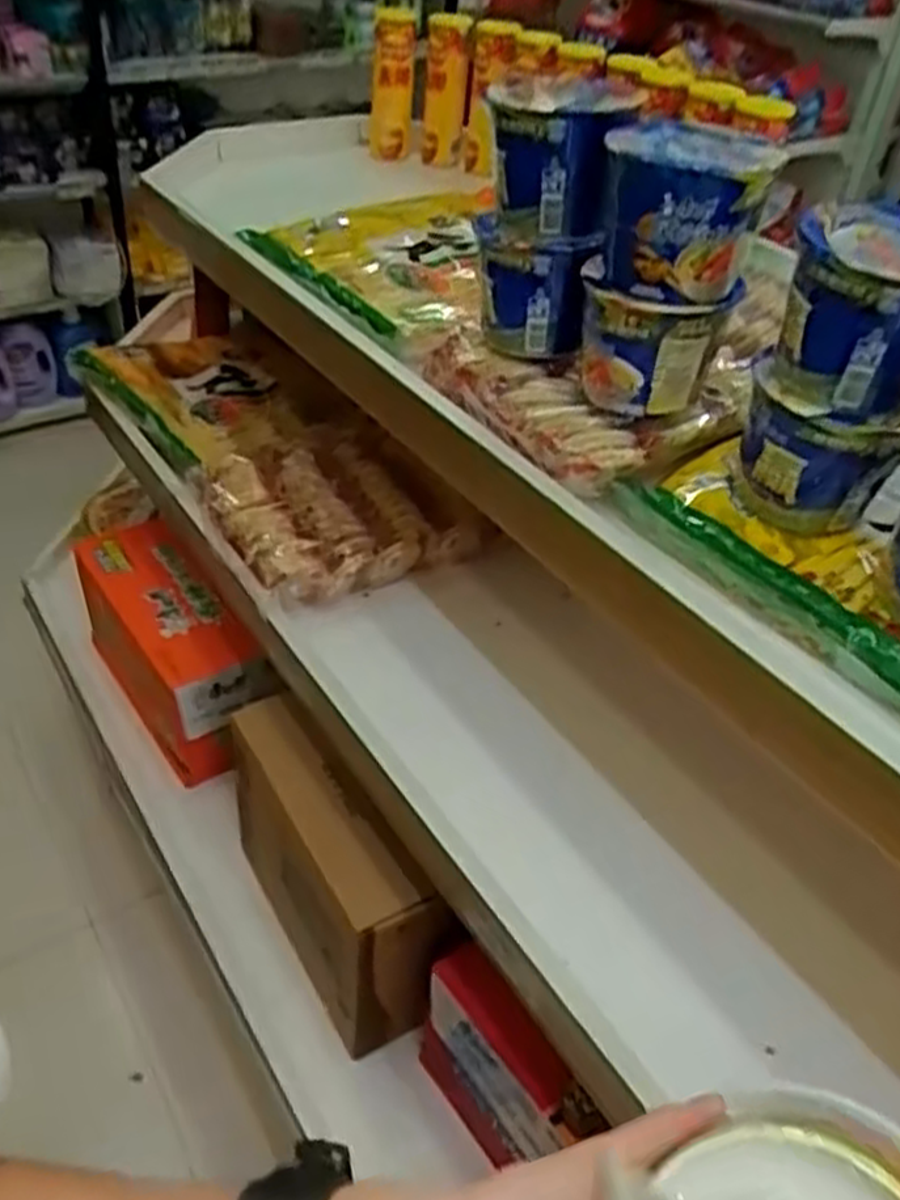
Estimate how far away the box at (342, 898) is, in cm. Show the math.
Opposite edges: (249, 704), (419, 1026)
Physical size ≈ 43.5 cm
Apparent size = √((419 - 249)² + (1026 - 704)²) = 364 px
Focal length ≈ 940 px
Depth = focal length · physical size / apparent size = 940 · 43.5 / 364 = 112.3 cm
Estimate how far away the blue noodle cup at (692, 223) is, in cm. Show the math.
Opposite edges: (692, 123), (692, 306)
Physical size ≈ 14.2 cm
Apparent size = 306 - 123 = 183 px
Depth = focal length · physical size / apparent size = 940 · 14.2 / 183 = 72.9 cm
